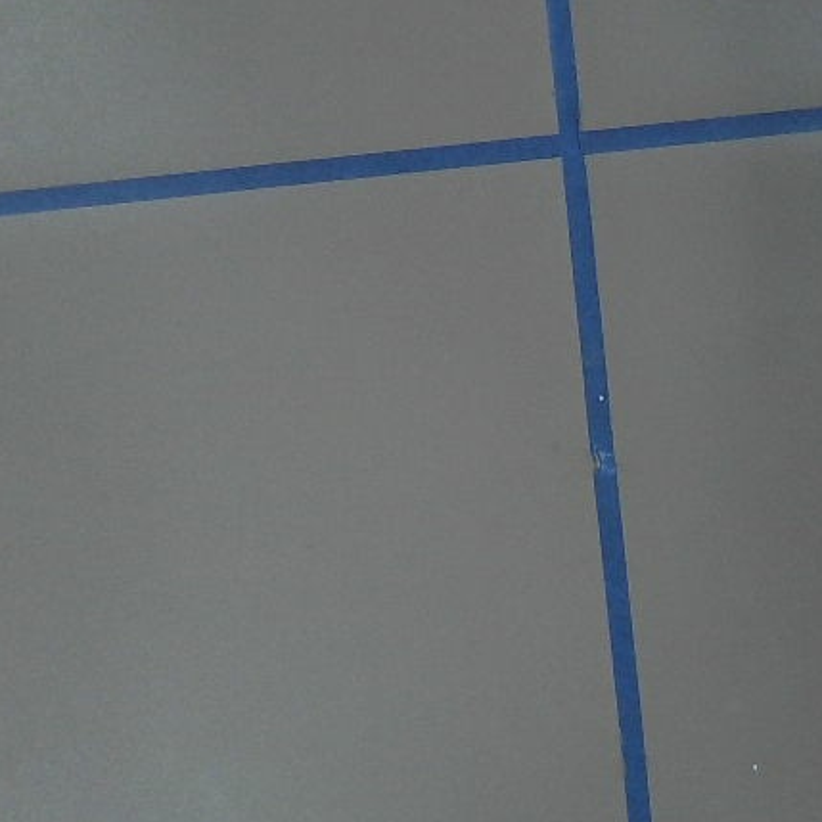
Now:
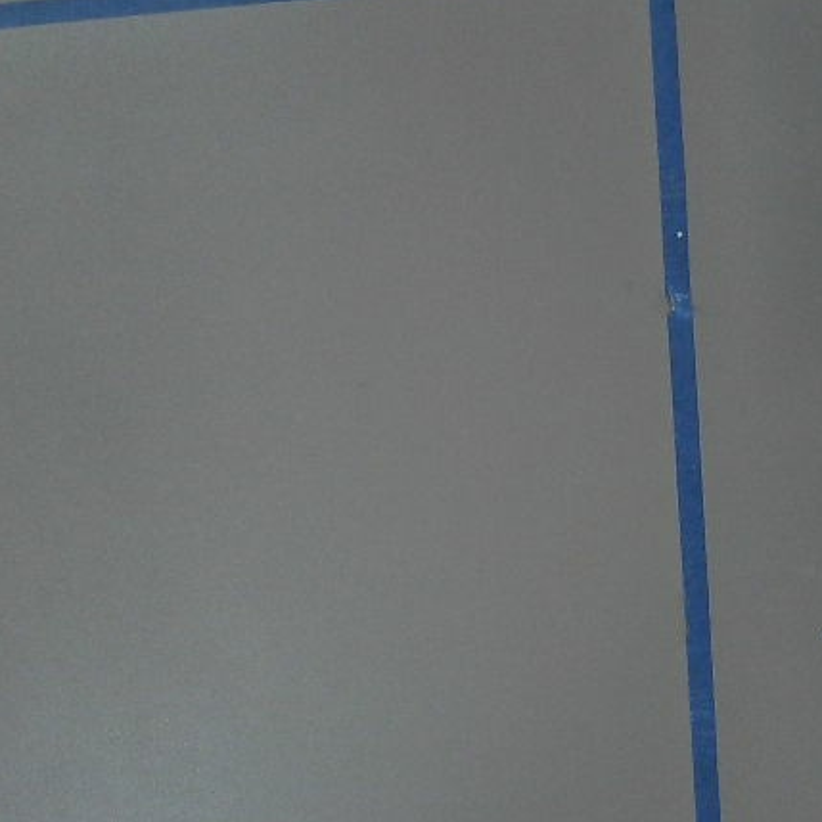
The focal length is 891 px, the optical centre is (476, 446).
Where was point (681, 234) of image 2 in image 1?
[602, 398]
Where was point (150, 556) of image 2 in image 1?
[111, 715]
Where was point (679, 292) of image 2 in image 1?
[603, 450]
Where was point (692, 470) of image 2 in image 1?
[622, 614]
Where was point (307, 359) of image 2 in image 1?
[258, 522]
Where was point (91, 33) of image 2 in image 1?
[45, 224]
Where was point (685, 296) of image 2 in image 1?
[608, 454]
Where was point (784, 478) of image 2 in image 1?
[707, 618]
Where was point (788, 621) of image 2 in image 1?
[717, 752]
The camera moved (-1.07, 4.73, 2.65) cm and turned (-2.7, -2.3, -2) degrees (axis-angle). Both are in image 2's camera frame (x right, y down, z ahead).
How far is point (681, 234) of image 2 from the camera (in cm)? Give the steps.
Match in image 1: (602, 398)
Lens distortion: small
Without the rotation = (602, 398) rotated by (2.7, 2.3, 2) degrees = (642, 360)
Disparity in y = 360 - 234 = 126 px
Pixels from centre = 360 - 446 = -86 px
Depth = (focal length × move down - pixels from centre × move ahead) / disparity = (891 × 4.73 - (-86) × 2.65) / 126 = (4214.43 - (-227.9)) / 126 = 4442.33 / 126 = 35.3 cm
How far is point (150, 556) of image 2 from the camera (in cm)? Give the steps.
Match in image 1: (111, 715)
Lens distortion: small
Without the rotation = (111, 715) rotated by (2.7, 2.3, 2) degrees = (148, 654)
Disparity in y = 654 - 556 = 98 px
Pixels from centre = 654 - 446 = 208 px
Depth = (focal length × move down - pixels from centre × move ahead) / disparity = (891 × 4.73 - 208 × 2.65) / 98 = (4214.43 - 551.2) / 98 = 3663.23 / 98 = 37.4 cm
